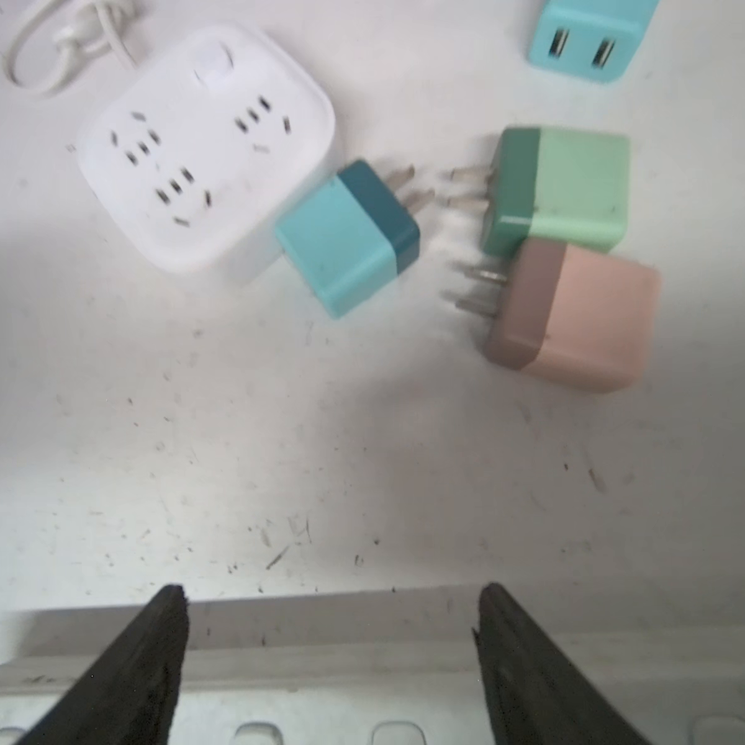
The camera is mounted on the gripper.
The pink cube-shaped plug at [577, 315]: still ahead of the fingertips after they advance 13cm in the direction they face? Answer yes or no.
No
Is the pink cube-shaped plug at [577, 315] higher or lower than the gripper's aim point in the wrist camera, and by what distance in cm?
3.9cm up
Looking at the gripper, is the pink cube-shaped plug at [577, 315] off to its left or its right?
Right
